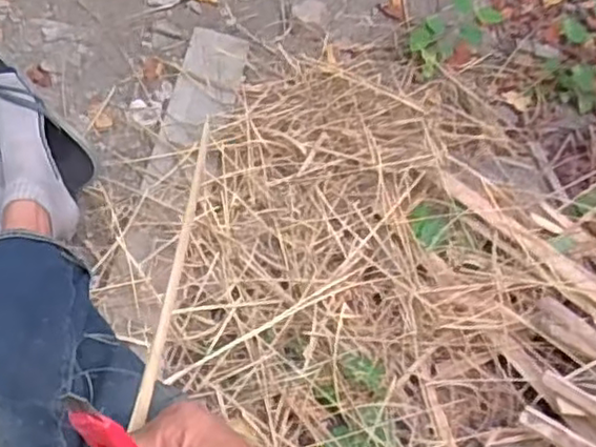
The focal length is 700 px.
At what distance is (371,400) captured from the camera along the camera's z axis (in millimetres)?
905

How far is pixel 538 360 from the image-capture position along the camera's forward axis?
0.968 metres

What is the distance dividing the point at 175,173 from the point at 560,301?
553 millimetres

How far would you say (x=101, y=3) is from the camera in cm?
122.7

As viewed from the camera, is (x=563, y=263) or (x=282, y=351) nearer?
(x=282, y=351)

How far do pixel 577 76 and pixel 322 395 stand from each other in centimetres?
79.9

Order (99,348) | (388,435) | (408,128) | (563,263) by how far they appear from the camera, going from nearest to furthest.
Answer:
(99,348) → (388,435) → (563,263) → (408,128)

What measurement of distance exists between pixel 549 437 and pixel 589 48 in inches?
34.23

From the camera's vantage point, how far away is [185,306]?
928 mm

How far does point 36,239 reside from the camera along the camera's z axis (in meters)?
0.791

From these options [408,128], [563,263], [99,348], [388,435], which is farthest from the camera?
[408,128]

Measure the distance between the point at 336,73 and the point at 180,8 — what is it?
0.312 meters

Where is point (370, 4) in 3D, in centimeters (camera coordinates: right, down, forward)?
(13.3, -42.7, 142.8)

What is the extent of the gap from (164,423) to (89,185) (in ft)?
2.387

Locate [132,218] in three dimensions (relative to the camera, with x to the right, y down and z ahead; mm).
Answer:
(-239, -8, 988)

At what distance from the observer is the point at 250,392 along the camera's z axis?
0.870 metres

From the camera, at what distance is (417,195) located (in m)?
1.088

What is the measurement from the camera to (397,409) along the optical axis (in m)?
0.912

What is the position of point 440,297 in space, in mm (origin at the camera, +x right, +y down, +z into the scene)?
(185, 99, 996)

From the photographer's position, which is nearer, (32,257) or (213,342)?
(32,257)

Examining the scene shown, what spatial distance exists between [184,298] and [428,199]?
0.392 m

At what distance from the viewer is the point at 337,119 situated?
1162 millimetres
